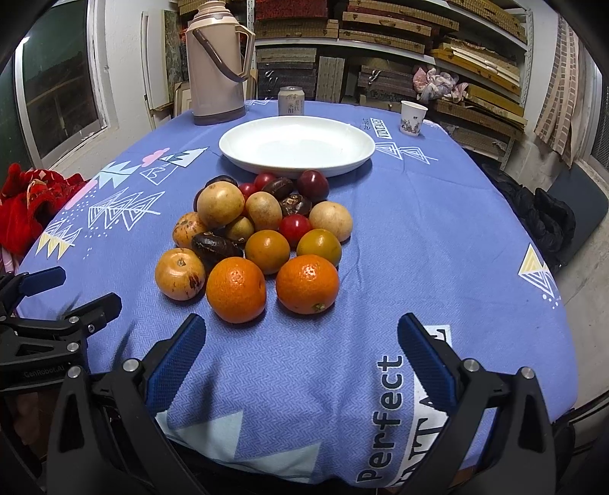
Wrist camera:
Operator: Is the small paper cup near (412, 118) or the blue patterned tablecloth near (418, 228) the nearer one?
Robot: The blue patterned tablecloth.
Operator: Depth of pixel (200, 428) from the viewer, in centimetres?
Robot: Around 10.8 centimetres.
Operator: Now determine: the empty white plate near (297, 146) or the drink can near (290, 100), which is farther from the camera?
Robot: It's the drink can.
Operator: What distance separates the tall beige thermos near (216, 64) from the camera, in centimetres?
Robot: Around 41.5 centimetres.
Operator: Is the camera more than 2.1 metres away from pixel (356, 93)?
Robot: Nope.
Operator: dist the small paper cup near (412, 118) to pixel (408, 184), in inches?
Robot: Approximately 11.9 inches.
